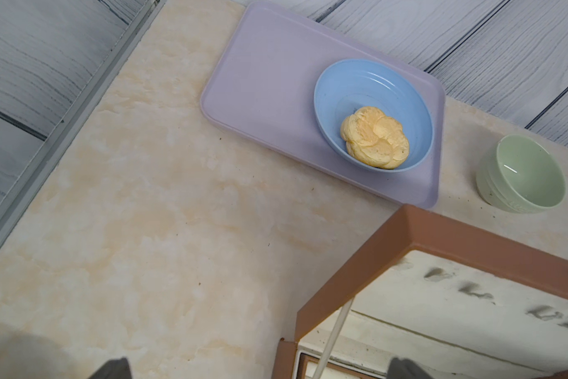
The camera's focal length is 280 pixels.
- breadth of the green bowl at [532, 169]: 11.2cm.
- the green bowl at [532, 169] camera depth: 42.3cm.
